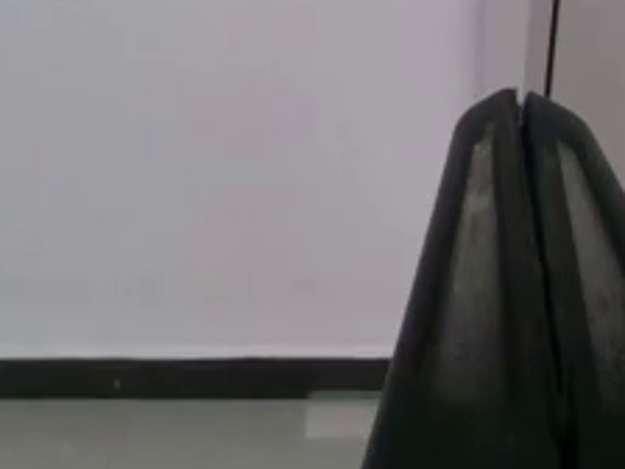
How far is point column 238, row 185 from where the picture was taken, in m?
Point column 238, row 185 sits about 0.662 m away.
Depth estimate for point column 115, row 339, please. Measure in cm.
I'd estimate 80.4 cm.
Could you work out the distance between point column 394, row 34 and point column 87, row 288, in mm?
Roughly 347 mm.
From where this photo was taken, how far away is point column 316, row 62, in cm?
Estimated at 57.9 cm.
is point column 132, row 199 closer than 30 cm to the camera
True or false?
false
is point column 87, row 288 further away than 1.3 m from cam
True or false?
false
